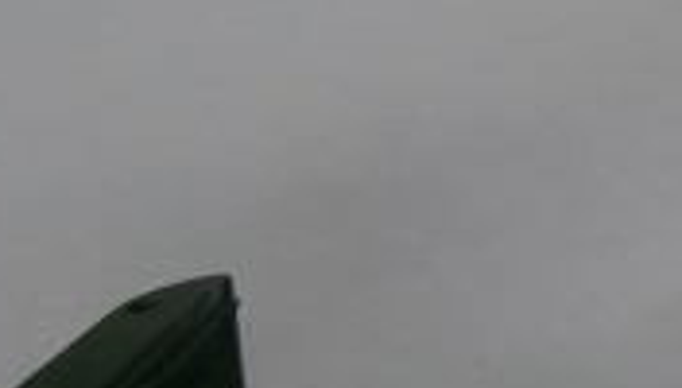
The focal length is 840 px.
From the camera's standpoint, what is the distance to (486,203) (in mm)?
170

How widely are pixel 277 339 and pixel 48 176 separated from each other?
0.062 meters

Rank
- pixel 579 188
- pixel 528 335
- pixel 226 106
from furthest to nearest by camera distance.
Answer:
pixel 226 106
pixel 579 188
pixel 528 335

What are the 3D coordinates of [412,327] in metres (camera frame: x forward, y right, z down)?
(0.154, 0.013, 0.025)

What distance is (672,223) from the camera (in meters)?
0.163

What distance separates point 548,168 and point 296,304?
0.195 ft

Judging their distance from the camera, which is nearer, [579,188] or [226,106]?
[579,188]

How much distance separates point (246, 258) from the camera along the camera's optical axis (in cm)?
16.7

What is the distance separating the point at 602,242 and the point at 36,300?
0.349 feet

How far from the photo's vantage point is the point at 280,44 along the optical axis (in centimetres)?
20.5

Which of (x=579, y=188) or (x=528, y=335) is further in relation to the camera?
(x=579, y=188)

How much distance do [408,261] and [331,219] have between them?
0.019 metres

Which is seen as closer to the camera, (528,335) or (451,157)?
(528,335)

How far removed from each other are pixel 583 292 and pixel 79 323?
0.302ft

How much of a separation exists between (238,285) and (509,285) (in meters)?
0.051

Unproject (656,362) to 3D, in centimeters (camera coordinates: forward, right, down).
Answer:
(14.4, 5.7, 3.0)

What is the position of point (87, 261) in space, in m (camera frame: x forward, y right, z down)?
(0.170, -0.046, 0.013)

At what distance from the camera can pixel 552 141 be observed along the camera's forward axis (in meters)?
0.179

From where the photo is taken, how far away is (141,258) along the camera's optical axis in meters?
0.170

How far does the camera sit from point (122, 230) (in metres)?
0.175

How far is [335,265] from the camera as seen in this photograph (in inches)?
6.47

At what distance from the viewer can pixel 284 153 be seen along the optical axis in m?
0.184

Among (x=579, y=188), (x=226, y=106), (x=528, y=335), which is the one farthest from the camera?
(x=226, y=106)
